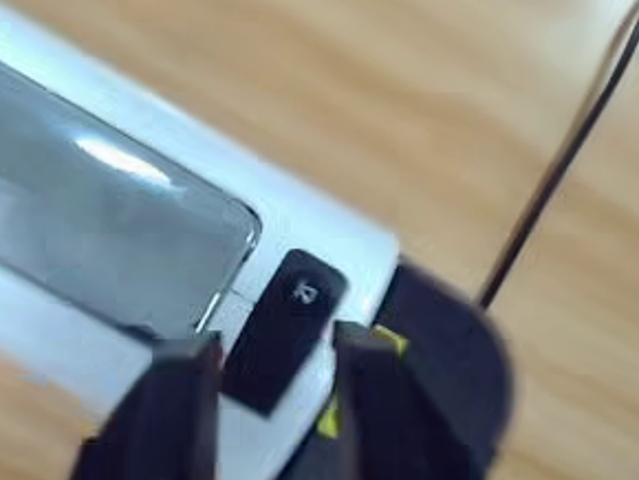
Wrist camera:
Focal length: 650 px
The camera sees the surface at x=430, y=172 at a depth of 43.6 cm.
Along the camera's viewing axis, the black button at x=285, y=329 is 18.0 cm out.
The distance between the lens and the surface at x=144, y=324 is 17.8 cm.
